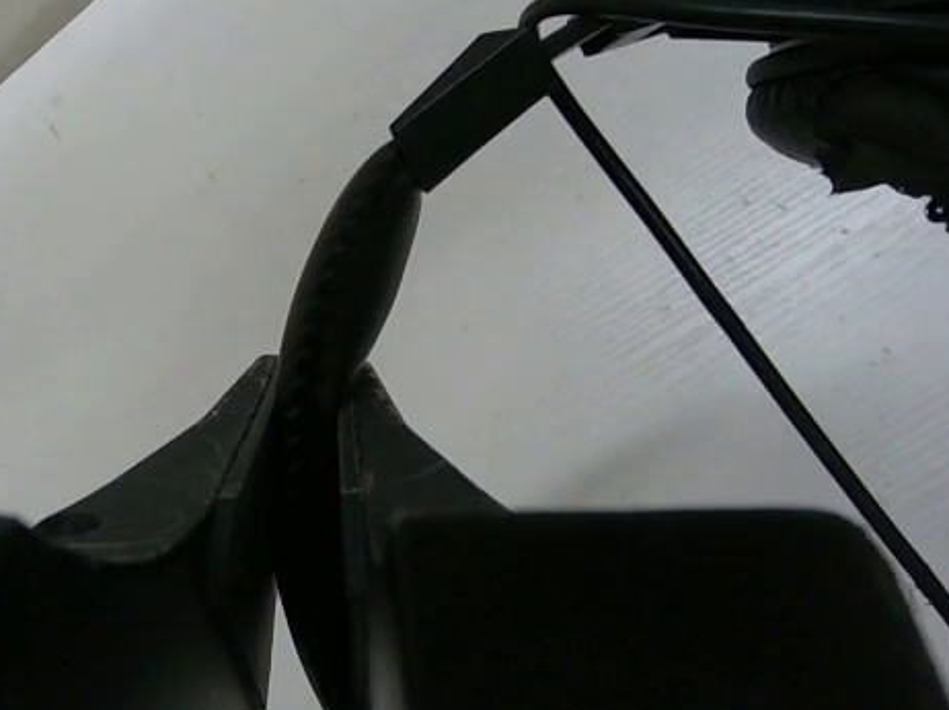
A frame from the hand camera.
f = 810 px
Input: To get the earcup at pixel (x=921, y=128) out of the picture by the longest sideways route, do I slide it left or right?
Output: left
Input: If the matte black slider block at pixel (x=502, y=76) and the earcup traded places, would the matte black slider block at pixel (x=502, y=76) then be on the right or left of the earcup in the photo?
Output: right
